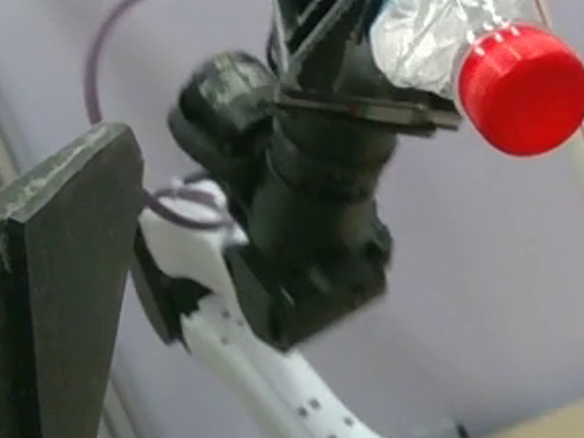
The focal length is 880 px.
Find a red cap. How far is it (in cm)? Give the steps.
Position in the image: (522, 90)
Edges: (480, 133), (567, 45)
Size in pixels = √((567 - 480)² + (133 - 45)²) = 124 px
Real size ≈ 3.0 cm
Distance = focal length × real size / size in pixels = 880 × 3.0 / 124 = 21.3 cm
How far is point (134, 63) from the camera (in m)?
0.752
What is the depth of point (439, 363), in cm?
81.2
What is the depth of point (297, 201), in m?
0.378
